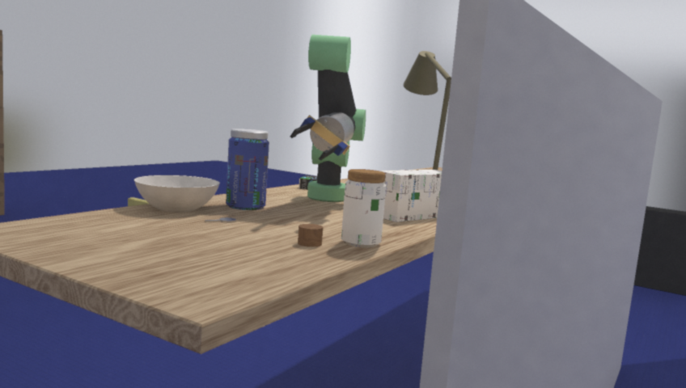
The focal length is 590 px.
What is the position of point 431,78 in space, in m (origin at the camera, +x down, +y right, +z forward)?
(-0.287, 0.221, 1.462)

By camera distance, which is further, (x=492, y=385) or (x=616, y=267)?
(x=616, y=267)

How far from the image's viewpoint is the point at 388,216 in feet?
3.706

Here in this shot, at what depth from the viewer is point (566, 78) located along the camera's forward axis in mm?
602

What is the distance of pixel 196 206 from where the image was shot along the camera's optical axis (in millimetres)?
1056

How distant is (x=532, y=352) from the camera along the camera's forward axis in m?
0.658

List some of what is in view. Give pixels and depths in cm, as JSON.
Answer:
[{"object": "cylinder", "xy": [310, 235], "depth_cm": 87.2}, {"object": "jar", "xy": [247, 169], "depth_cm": 110.2}, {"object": "bowl", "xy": [176, 196], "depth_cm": 101.3}]

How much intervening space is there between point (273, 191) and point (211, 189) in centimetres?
33.3

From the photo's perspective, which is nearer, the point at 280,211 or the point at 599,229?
the point at 599,229

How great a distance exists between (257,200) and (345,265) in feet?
1.247

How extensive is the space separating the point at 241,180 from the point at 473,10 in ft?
2.568

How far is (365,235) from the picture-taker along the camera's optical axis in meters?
0.888

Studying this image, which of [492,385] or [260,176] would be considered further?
[260,176]

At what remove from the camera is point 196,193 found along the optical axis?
1027 mm

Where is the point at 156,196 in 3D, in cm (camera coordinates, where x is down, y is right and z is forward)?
(0.5, -32.3, 101.6)

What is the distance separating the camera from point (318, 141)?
1136 millimetres

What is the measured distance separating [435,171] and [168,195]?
53.2 cm

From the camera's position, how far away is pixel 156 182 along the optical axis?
1.121m
